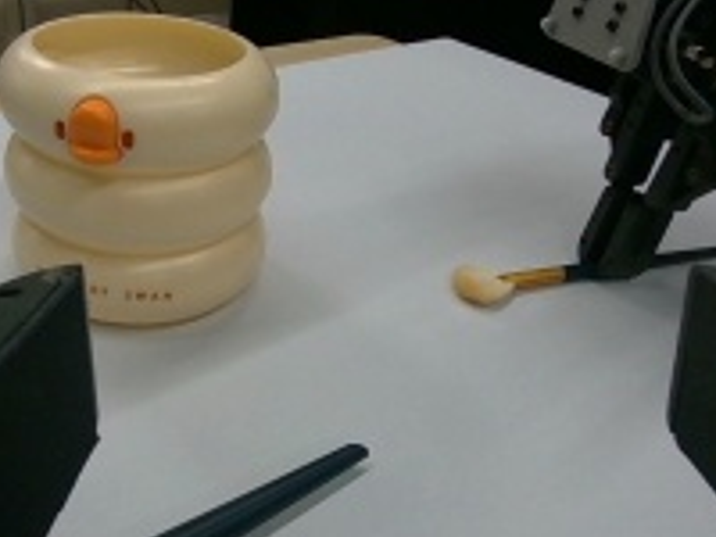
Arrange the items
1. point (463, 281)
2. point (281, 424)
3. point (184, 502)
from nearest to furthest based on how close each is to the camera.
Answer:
1. point (184, 502)
2. point (281, 424)
3. point (463, 281)

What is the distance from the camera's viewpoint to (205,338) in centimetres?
30.0

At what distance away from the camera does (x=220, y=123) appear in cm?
26.4

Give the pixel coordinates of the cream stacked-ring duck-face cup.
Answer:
(134, 162)

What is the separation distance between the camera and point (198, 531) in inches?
8.49

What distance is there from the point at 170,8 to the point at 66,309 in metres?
1.87

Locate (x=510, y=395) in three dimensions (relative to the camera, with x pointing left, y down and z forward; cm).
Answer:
(-5.7, 4.8, 29.8)

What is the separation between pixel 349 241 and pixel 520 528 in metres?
0.17

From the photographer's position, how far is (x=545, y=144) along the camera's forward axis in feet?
1.74

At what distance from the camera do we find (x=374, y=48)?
0.71 meters

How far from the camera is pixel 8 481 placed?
0.07 meters

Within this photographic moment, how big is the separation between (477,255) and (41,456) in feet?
1.05

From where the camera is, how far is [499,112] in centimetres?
57.5

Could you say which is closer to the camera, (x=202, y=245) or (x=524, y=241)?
(x=202, y=245)

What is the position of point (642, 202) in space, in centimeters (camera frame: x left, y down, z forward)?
(-12.9, -3.0, 36.0)

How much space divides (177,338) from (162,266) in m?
0.03

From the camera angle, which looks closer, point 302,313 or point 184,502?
point 184,502

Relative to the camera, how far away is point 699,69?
1.025 feet
